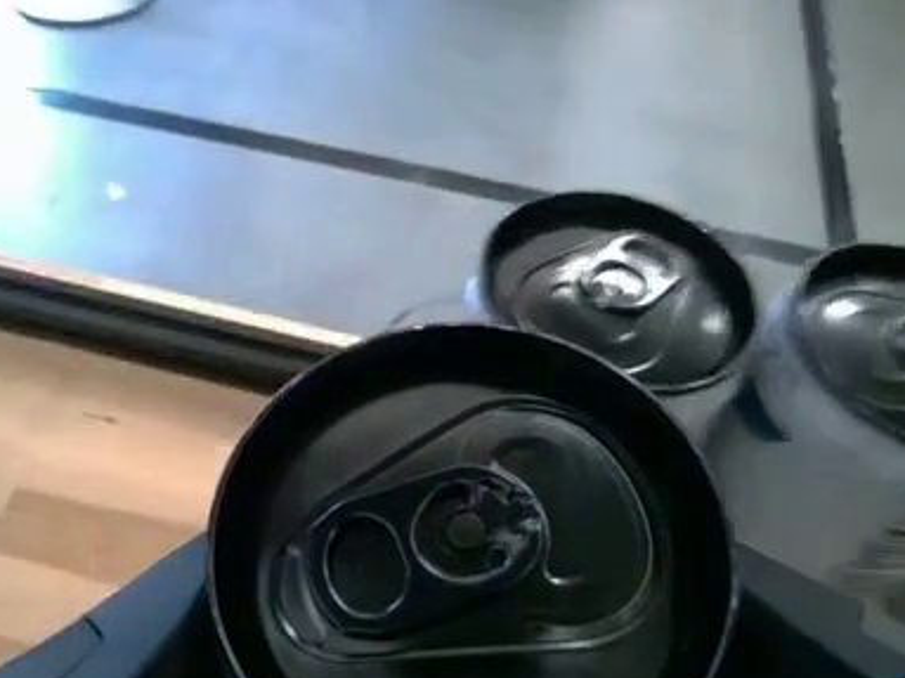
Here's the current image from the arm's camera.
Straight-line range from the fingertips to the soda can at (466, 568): 0.03 m.
